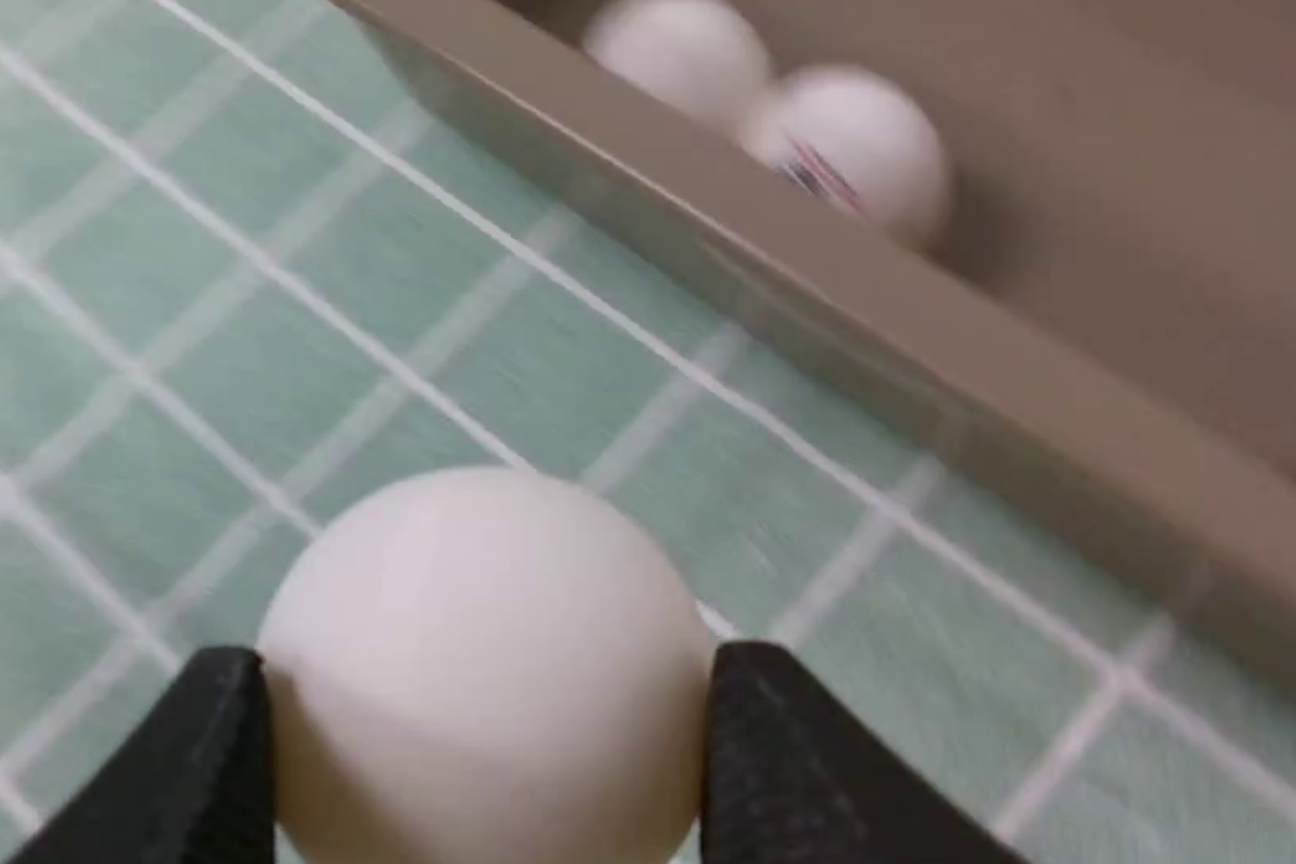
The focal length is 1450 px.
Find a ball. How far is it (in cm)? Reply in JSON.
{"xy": [482, 636], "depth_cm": 10.7}
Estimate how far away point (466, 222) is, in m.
0.329
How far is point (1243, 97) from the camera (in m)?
0.301
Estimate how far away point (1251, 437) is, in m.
0.266
